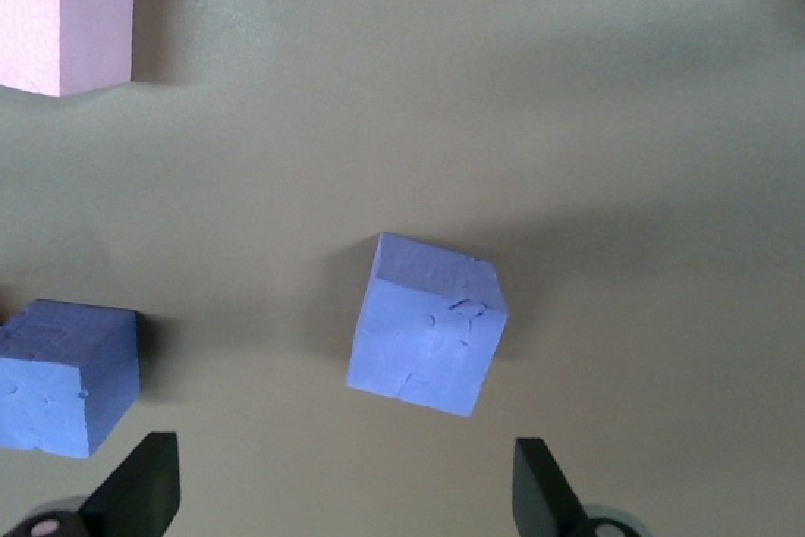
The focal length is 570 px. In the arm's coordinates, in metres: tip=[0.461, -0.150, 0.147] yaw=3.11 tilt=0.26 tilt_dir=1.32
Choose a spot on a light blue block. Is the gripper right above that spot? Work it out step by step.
Light blue block: at (434, 311)
Spot straight below the gripper: (371, 319)
Gap right in the picture ≈ 0.028 m
Gap up in the picture ≈ 0.004 m
Picture right, in the arm's axes = (cos(yaw), sin(yaw)) = (cos(3.11), sin(3.11)) = (-1.000, 0.032)
Picture up, in the arm's axes = (-sin(yaw), cos(yaw)) = (-0.032, -1.000)
Move = gap right · picture right + gap up · picture up = 0.028 · (-1.000, 0.032) + 0.004 · (-0.032, -1.000) = (-0.028, -0.003) m
New position = tip + move = (0.461, -0.150) + (-0.028, -0.003) = (0.433, -0.153) m
Distance to move = √((-0.028)² + (-0.003)²) = 0.028 m
Lined up (within 0.02 m)? 0.028 ≥ 0.02, so no
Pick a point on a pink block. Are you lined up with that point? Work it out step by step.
Pink block: at (18, 6)
Spot straight below the gripper: (371, 319)
Gap right in the picture ≈ -0.130 m
Gap up in the picture ≈ 0.132 m
Picture right, in the arm's axes = (cos(yaw), sin(yaw)) = (cos(3.11), sin(3.11)) = (-1.000, 0.032)
Picture up, in the arm's axes = (-sin(yaw), cos(yaw)) = (-0.032, -1.000)
Move = gap right · picture right + gap up · picture up = -0.130 · (-1.000, 0.032) + 0.132 · (-0.032, -1.000) = (0.126, -0.136) m
New position = tip + move = (0.461, -0.150) + (0.126, -0.136) = (0.587, -0.286) m
Distance to move = √(0.126² + (-0.136)²) = 0.185 m
Lined up (within 0.02 m)? 0.185 ≥ 0.02, so no
